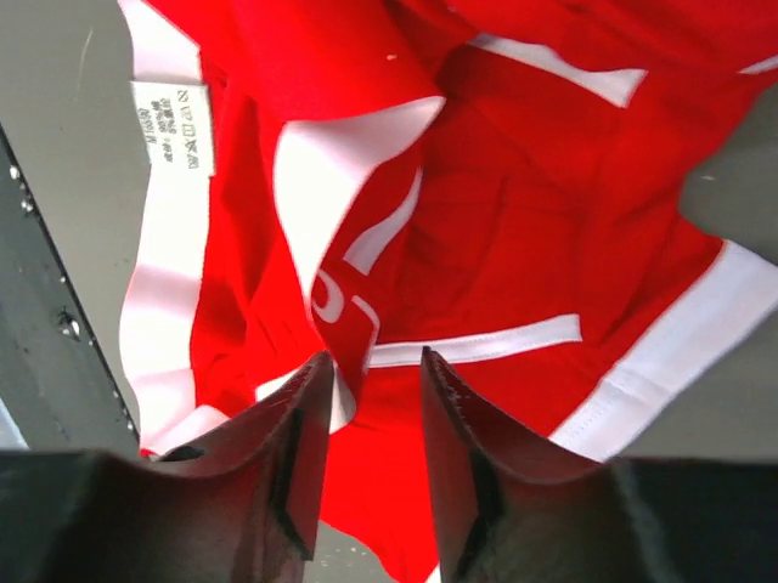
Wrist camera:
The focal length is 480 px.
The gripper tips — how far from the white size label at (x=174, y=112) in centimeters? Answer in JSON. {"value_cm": 11.8}
